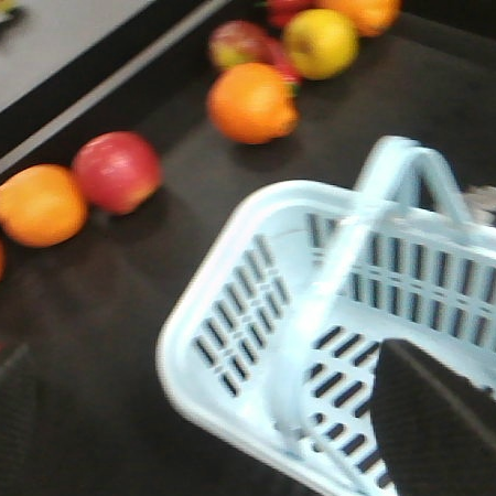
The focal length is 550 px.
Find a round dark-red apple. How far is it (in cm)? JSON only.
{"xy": [116, 168], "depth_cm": 59.3}
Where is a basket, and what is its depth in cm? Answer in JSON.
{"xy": [282, 383], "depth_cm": 26.3}
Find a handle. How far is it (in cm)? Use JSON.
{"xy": [396, 160], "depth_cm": 28.8}
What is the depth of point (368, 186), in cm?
28.6
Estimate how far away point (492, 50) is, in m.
0.639
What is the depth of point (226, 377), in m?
0.454
